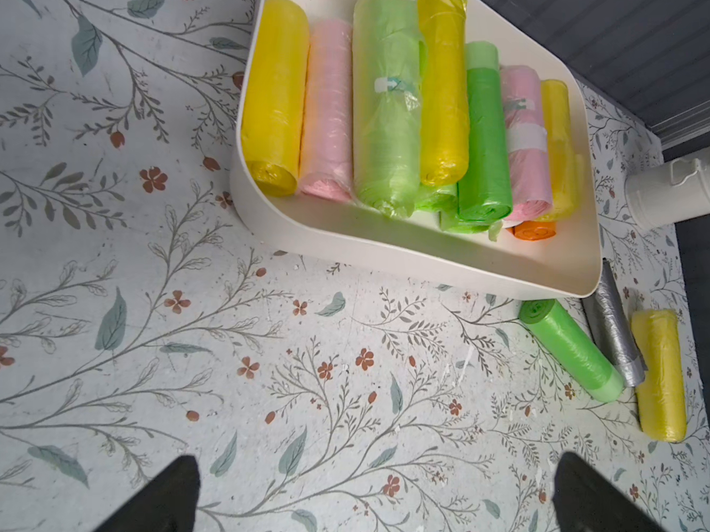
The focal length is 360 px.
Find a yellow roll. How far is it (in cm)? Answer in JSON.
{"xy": [276, 88], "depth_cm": 24.7}
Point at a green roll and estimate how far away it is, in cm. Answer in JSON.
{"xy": [386, 32], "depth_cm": 25.1}
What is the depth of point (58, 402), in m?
0.20
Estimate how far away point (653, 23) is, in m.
0.53
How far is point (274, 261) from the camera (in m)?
0.27
